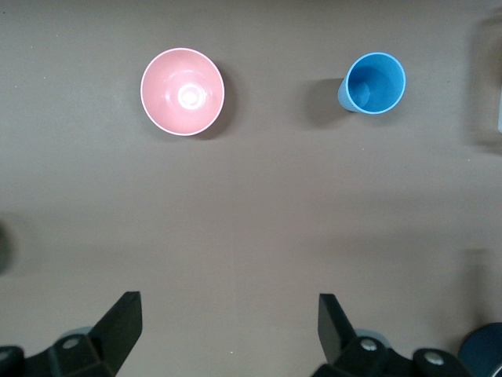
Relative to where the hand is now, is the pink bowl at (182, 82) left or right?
Left
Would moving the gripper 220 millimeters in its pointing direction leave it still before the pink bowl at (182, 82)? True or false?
True
